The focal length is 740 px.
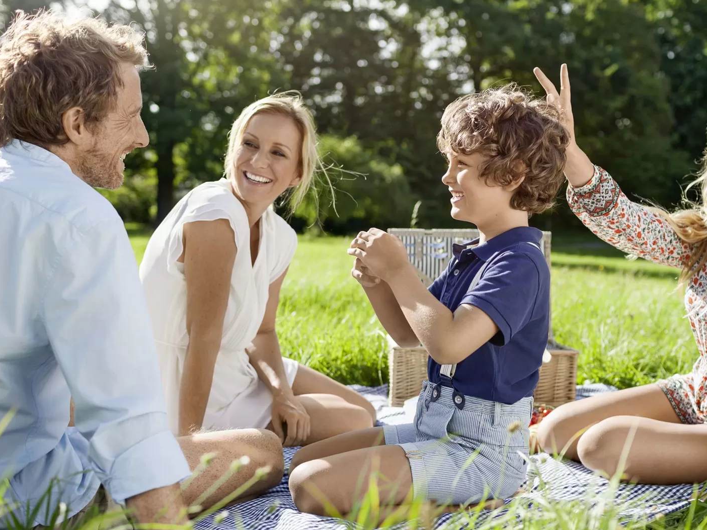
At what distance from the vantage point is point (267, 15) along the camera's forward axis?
2674 cm

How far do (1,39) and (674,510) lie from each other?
2.39m

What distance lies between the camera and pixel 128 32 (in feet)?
6.54

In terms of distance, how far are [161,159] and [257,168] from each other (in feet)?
72.8

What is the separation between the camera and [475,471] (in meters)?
2.17

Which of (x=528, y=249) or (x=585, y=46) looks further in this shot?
(x=585, y=46)

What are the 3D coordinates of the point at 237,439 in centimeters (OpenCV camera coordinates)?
(-37, 56, 239)

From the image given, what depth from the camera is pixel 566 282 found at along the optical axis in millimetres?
8352

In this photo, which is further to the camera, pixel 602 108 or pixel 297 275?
pixel 602 108

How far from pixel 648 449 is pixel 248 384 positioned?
1599 mm

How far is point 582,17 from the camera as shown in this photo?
87.7ft

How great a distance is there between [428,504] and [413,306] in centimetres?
53

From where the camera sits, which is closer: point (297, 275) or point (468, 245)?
point (468, 245)

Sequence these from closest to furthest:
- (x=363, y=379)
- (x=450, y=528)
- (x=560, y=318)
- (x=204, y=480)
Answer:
(x=450, y=528) < (x=204, y=480) < (x=363, y=379) < (x=560, y=318)

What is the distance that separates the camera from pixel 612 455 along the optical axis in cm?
265

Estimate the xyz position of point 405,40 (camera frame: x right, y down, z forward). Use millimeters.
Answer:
(1879, -8107, 26746)

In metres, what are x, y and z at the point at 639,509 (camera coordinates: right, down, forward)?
(0.84, 0.72, 2.13)

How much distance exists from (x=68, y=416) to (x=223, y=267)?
3.28 feet

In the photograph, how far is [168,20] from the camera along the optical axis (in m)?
24.5

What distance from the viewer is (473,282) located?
220 centimetres

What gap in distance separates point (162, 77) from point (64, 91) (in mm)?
22838

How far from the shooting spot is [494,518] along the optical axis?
7.20 feet

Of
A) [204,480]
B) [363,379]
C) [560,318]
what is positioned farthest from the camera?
[560,318]
